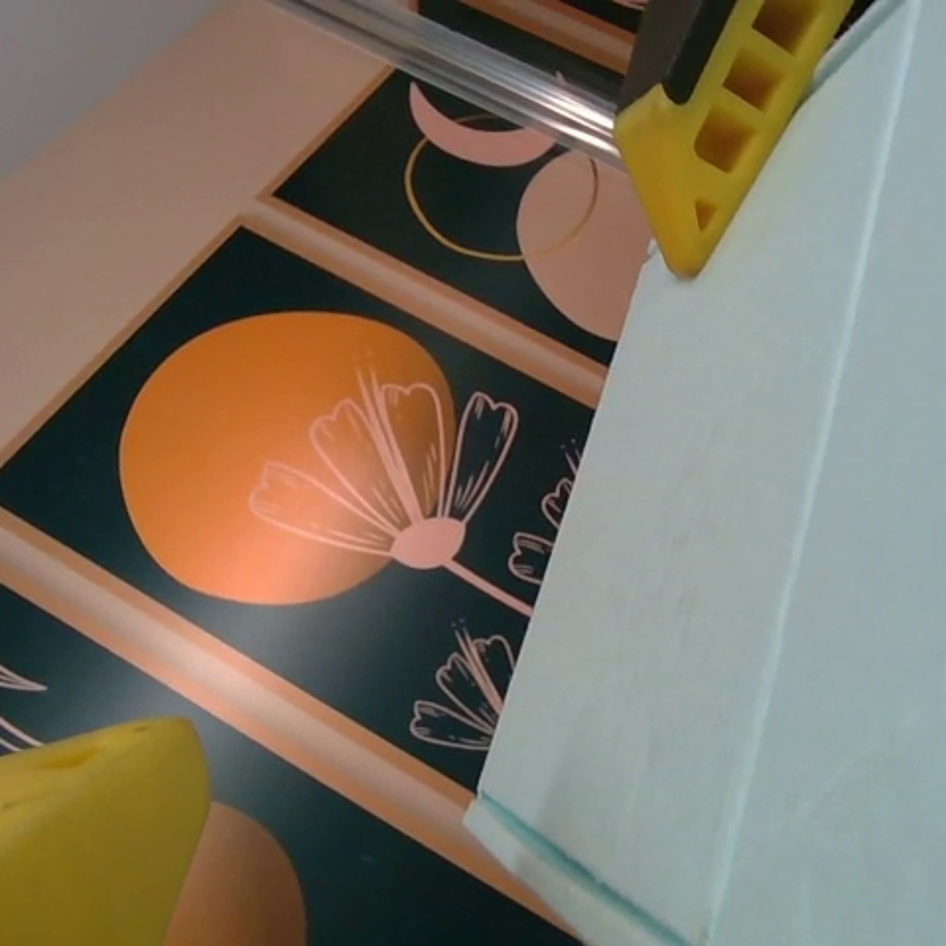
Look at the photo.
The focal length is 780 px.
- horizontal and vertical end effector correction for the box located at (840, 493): Right by 28 mm; up by 32 mm
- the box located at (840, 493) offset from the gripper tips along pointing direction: 9 mm
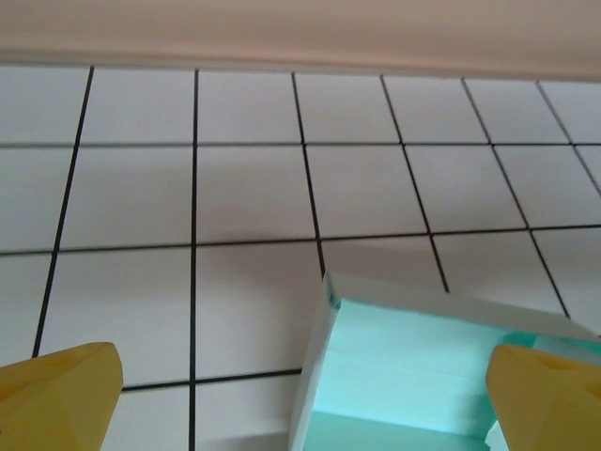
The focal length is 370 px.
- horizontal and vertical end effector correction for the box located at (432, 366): Right by 83 mm; down by 112 mm
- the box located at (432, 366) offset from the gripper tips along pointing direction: 103 mm
